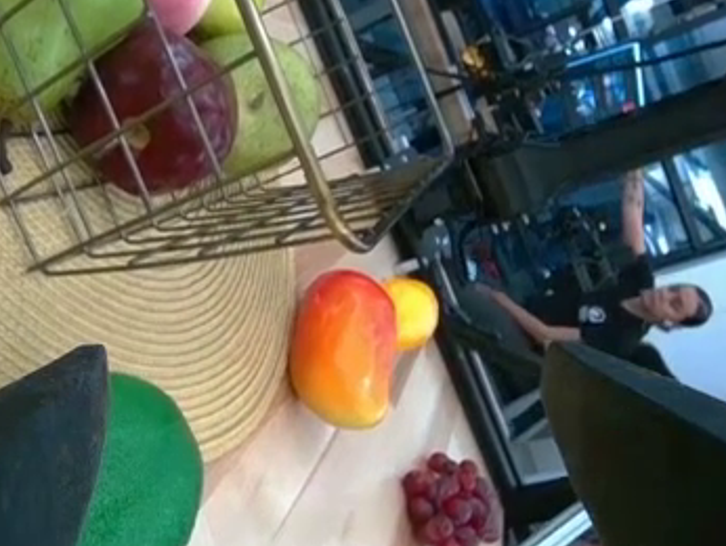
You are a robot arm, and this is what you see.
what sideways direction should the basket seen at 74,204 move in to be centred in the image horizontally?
Right.
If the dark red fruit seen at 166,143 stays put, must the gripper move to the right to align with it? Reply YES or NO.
NO.
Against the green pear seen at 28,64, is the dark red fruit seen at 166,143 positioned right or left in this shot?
Right.
